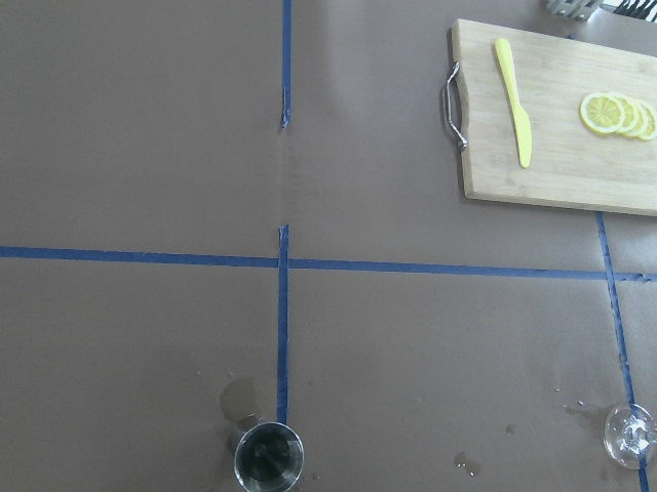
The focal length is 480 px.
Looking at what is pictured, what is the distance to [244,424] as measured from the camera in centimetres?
43.5

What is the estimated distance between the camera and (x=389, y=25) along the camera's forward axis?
1.957ft

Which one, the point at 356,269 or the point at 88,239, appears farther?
the point at 356,269

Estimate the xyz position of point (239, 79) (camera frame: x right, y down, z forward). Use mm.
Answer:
(-99, -187, 527)

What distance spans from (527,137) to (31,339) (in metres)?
0.567

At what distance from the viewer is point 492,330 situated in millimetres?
521

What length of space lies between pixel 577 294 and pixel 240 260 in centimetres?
39.1

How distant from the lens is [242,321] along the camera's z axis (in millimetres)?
459

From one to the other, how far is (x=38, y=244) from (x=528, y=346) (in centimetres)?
50.6

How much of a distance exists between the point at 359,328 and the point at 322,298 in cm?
4.8

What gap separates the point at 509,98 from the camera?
1.929 feet

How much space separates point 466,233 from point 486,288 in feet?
0.217

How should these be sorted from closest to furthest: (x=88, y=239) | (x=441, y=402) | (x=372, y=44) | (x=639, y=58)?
(x=88, y=239) < (x=441, y=402) < (x=372, y=44) < (x=639, y=58)

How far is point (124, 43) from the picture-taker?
504 millimetres

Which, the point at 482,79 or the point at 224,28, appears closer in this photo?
the point at 224,28

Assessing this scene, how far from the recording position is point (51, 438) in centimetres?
39.6

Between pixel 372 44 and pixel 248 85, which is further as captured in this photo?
pixel 372 44

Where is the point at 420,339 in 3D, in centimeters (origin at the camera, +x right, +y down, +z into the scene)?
(9.5, 9.5, 49.8)

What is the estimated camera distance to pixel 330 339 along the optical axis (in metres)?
0.475

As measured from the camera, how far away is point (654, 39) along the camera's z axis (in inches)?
28.02

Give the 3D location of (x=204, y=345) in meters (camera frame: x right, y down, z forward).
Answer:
(-0.116, 0.091, 0.445)

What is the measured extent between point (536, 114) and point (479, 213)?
0.515 feet

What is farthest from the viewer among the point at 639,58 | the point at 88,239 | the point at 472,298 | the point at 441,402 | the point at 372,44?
the point at 639,58
